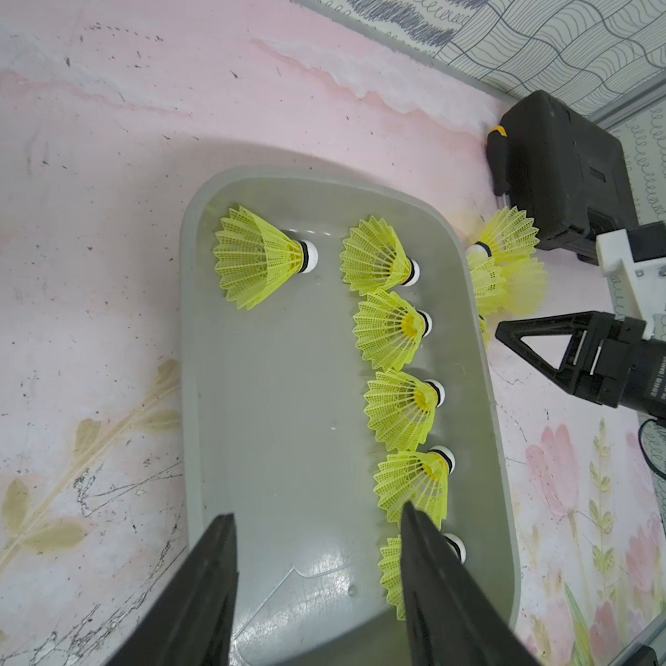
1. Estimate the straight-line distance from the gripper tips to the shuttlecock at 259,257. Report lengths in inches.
7.6 in
